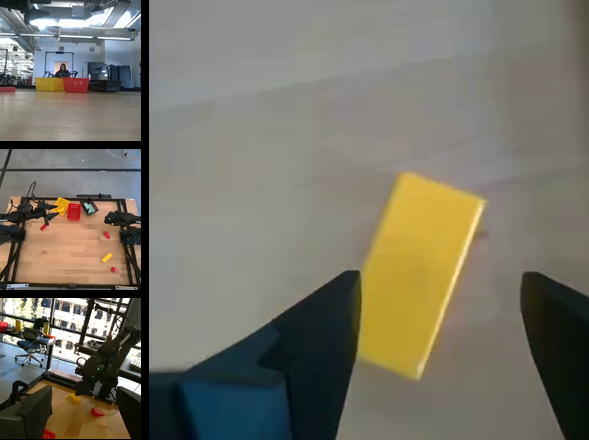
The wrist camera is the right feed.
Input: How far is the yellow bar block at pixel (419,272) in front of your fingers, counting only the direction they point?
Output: 0.016 meters
